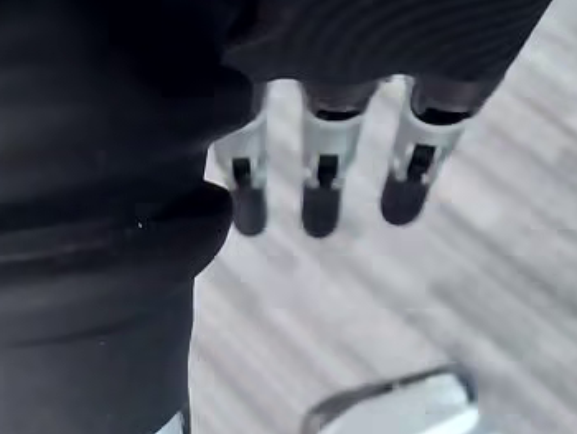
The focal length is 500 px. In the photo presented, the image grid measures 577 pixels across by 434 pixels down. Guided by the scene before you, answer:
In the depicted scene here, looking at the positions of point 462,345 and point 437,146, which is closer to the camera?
point 437,146

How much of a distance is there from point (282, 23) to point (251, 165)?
77 mm

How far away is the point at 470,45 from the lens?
0.266 feet

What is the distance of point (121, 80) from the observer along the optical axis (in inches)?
1.98

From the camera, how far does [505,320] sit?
55.3cm

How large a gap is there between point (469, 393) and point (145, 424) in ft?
1.76

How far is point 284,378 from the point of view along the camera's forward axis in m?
0.58

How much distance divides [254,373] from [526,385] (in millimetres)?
313

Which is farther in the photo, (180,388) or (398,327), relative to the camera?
(398,327)

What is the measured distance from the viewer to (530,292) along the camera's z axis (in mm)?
560

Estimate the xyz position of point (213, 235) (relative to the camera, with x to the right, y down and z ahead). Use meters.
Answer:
(-0.010, 0.003, 0.069)

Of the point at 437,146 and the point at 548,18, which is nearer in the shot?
the point at 437,146

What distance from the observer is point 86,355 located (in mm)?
64

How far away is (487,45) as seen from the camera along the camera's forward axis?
0.270 ft

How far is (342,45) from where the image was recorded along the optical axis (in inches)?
3.00

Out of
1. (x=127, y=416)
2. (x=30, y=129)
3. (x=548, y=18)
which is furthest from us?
(x=548, y=18)

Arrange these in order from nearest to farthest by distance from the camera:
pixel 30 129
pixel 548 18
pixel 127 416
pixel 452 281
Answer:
pixel 30 129 → pixel 127 416 → pixel 452 281 → pixel 548 18

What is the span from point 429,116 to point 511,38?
35 millimetres

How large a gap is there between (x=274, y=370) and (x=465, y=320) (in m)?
0.23

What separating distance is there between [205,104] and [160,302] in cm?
2.6

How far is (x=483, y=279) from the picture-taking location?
576mm

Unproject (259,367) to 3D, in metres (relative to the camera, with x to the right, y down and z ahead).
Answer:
(-0.036, 0.183, 0.593)

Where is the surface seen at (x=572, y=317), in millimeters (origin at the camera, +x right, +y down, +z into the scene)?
(319, 112, 541)
